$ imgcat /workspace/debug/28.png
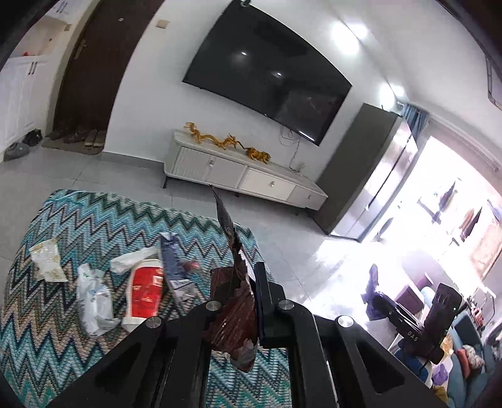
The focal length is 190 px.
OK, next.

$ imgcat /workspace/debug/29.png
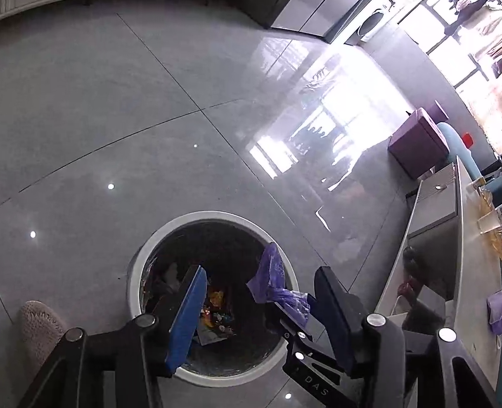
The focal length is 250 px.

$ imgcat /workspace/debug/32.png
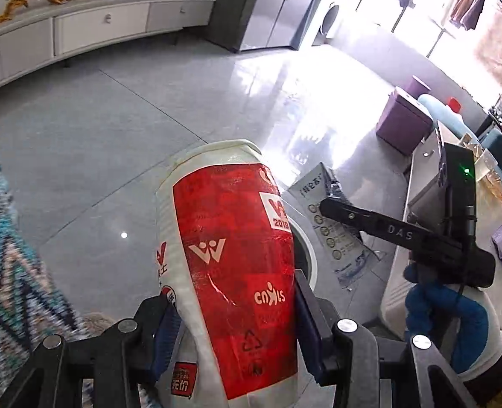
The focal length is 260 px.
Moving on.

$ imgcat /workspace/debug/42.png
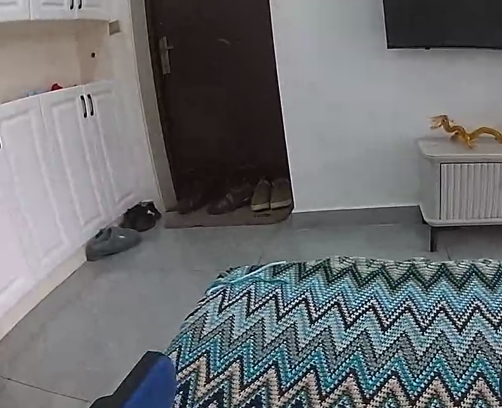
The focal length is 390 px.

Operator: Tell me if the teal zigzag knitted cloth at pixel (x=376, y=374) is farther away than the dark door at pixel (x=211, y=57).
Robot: no
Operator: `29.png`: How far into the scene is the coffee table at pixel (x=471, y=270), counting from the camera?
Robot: about 0.469 m
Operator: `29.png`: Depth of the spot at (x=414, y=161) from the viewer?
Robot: about 1.387 m
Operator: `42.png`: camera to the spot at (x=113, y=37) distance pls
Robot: about 2.242 m
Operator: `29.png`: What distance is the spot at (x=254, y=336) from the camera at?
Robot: about 0.382 m
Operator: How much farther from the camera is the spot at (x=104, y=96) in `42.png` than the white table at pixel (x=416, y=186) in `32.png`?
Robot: 1.201 m
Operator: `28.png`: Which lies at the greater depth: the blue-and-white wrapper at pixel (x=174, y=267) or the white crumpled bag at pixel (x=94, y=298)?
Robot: the blue-and-white wrapper
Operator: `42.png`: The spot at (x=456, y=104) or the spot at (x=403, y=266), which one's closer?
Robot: the spot at (x=403, y=266)
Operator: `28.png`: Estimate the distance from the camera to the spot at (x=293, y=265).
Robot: about 1.376 m
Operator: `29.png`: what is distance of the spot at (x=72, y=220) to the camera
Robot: about 0.476 m
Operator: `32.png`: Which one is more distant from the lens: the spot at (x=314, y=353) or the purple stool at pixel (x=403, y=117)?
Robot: the purple stool at pixel (x=403, y=117)
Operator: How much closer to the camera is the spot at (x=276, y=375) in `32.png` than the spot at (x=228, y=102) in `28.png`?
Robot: 1.296 m
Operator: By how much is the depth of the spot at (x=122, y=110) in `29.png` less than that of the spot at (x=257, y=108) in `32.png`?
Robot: 0.617 m
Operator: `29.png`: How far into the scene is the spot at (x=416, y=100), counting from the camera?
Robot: about 2.791 m
